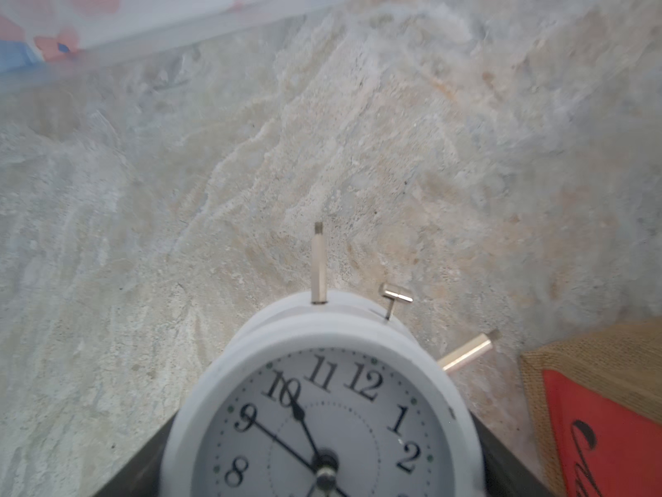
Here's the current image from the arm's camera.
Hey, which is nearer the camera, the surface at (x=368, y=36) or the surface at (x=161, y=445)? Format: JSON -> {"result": "surface at (x=161, y=445)"}
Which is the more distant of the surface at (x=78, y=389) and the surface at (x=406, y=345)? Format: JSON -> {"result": "surface at (x=78, y=389)"}
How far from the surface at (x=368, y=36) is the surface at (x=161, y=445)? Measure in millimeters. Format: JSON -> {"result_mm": 300}
